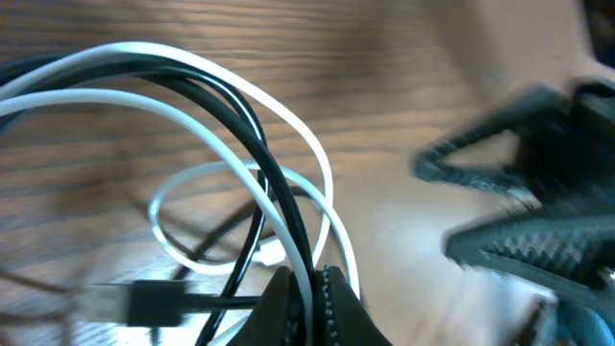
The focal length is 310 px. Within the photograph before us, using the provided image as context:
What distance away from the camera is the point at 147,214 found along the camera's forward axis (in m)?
0.153

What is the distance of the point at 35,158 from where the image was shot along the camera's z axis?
126 millimetres

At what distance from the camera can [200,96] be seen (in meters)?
0.088

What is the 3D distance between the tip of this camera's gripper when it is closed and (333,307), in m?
0.027

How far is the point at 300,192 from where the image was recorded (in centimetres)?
21.5

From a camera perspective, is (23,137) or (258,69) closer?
(23,137)

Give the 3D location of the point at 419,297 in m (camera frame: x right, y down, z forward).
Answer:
(0.112, 0.127, 0.318)

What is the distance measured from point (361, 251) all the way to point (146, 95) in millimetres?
191

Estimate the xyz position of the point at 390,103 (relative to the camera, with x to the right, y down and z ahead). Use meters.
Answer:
(0.071, -0.062, 0.275)

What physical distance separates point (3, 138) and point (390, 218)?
25.6cm

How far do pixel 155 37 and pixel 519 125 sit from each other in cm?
19.4

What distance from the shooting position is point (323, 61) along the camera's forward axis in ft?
0.734

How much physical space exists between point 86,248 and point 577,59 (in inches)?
39.02

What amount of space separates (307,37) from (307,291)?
180 millimetres

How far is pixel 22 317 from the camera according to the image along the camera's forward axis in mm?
125

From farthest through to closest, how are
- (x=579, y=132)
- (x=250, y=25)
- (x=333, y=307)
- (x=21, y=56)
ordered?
1. (x=250, y=25)
2. (x=579, y=132)
3. (x=21, y=56)
4. (x=333, y=307)

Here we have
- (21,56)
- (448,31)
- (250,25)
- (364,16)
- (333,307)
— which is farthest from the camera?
(448,31)

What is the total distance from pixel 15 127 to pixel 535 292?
2.479ft

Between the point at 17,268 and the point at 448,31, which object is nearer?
the point at 17,268

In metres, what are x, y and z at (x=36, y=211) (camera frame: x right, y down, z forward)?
(-0.112, 0.016, 0.126)

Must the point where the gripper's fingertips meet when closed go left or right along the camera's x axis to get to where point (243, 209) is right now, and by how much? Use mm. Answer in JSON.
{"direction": "left", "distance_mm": 39}

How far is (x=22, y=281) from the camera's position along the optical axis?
0.408 ft

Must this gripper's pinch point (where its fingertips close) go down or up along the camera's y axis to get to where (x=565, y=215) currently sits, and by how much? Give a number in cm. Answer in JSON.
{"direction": "up", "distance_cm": 1.8}

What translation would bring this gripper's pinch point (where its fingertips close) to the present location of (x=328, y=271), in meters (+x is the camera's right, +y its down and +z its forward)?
(0.006, -0.006, -0.007)

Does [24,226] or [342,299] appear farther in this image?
[24,226]

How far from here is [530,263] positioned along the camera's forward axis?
0.434ft

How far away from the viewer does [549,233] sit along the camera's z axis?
0.120 m
